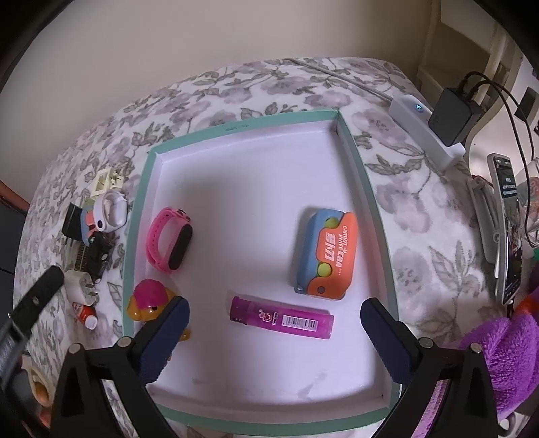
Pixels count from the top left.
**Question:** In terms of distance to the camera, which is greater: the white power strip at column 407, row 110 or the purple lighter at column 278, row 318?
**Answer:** white power strip

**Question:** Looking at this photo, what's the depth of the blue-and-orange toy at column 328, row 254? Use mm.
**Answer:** 146

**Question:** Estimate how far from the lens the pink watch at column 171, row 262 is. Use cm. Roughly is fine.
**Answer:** 17

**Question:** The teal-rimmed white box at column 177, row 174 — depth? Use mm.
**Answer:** 222

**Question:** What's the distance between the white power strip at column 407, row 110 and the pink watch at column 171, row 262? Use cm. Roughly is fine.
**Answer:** 32

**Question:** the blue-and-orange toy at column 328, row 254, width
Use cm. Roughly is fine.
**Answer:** 4

